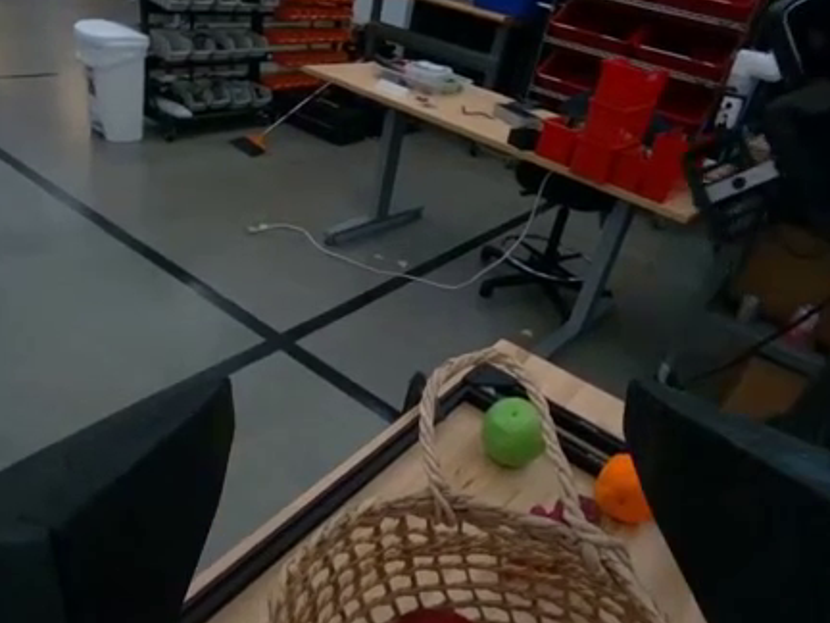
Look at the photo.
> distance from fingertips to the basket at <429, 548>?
Around 42.4 cm
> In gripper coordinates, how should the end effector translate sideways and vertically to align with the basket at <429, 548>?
Right: 2.4 cm, down: 29.7 cm
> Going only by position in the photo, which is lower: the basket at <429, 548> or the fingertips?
The basket at <429, 548>
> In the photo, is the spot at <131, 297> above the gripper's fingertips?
Yes
